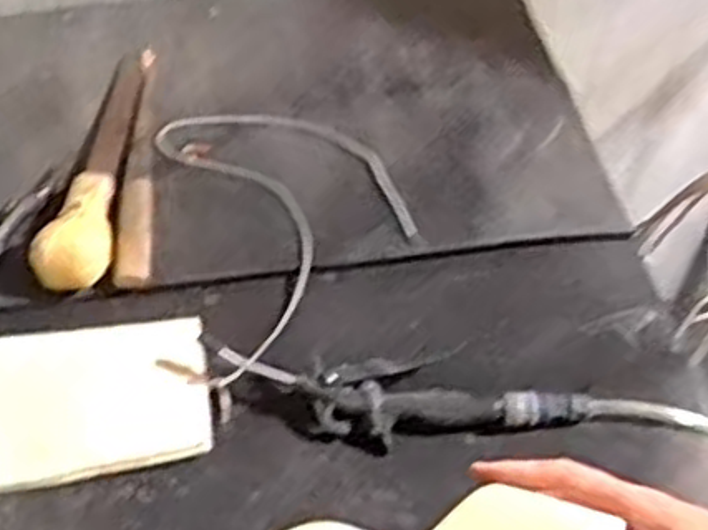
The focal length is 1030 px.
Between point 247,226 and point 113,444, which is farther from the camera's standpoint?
point 247,226

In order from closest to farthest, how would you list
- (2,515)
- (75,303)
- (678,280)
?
(2,515) → (75,303) → (678,280)

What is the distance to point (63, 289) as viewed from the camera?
911mm

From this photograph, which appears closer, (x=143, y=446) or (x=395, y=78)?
(x=143, y=446)

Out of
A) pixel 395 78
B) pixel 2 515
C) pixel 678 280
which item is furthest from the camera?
pixel 678 280

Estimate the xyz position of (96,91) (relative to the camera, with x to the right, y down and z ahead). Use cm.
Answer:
(-27.8, -18.8, 110.1)

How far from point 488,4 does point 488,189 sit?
218mm

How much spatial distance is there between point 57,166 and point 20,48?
0.152 meters

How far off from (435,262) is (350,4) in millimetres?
323

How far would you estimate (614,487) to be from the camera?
1.844 feet

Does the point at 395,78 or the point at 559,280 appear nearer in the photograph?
the point at 559,280

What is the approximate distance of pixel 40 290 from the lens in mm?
922

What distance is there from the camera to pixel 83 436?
0.844 metres

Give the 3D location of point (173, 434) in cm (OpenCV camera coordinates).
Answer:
(-15.0, 14.2, 84.4)

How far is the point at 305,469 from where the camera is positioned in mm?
837

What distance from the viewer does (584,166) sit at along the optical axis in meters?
0.990

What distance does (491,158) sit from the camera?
102.2 centimetres

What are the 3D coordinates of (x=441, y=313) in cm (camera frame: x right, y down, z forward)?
(8.0, 4.5, 94.4)

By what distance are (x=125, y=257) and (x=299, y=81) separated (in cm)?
31.5

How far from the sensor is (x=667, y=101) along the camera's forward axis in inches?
62.74

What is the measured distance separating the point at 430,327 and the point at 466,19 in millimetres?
364

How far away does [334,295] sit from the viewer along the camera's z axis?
940 millimetres

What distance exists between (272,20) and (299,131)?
16.0cm
